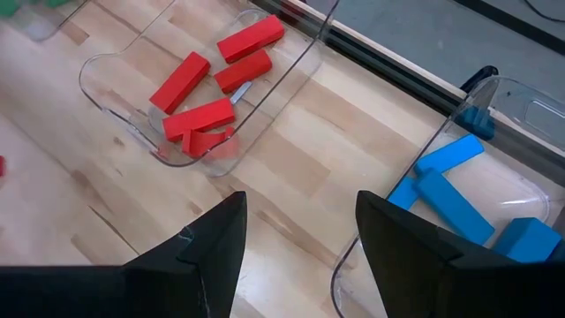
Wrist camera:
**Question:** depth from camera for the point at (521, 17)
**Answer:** approximately 132.1 cm

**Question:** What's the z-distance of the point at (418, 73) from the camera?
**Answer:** approximately 35.6 cm

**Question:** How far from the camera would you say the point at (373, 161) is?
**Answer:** approximately 34.6 cm

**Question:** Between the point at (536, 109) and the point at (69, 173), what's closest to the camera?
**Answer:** the point at (536, 109)

